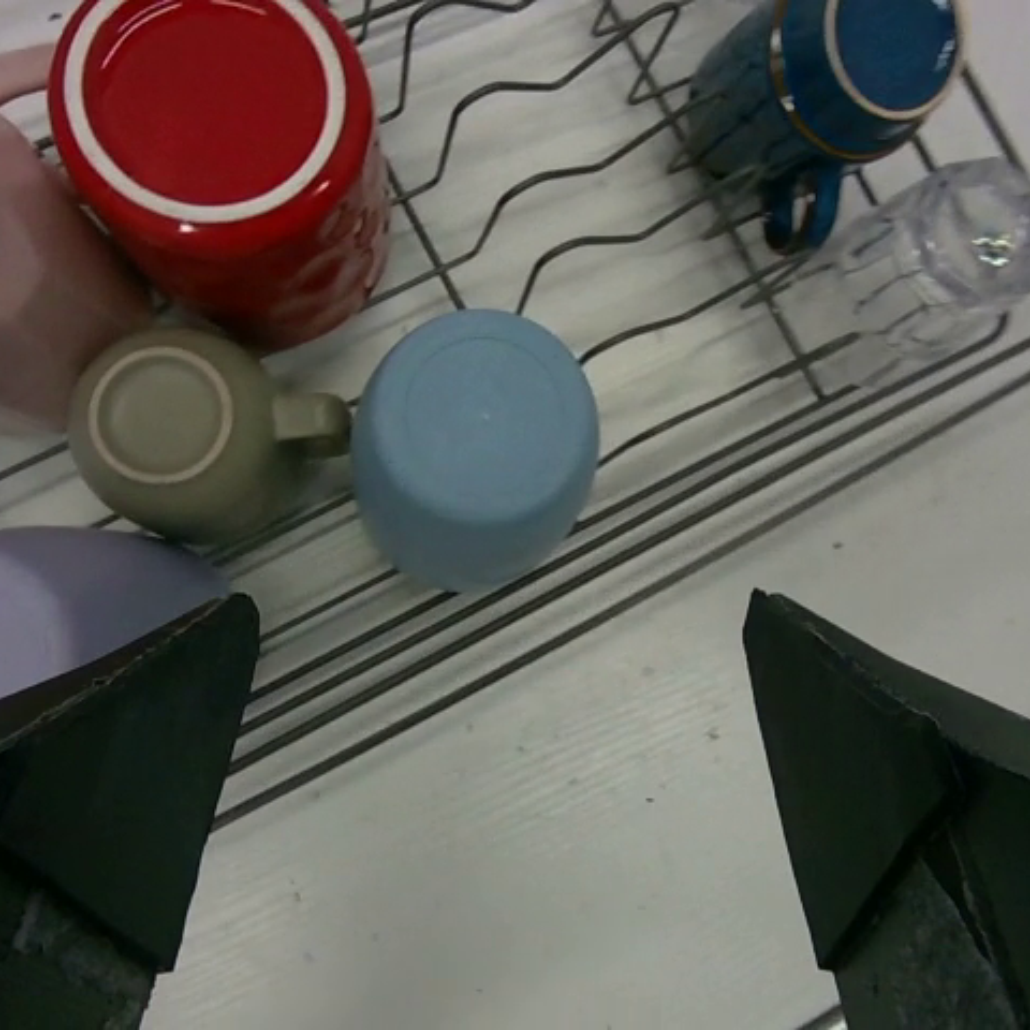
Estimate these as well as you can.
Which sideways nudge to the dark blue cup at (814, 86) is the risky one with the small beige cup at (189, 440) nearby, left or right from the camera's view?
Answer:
Left.
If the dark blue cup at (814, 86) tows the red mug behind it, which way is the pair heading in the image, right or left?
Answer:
Right.
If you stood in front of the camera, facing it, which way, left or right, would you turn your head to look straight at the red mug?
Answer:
Right.
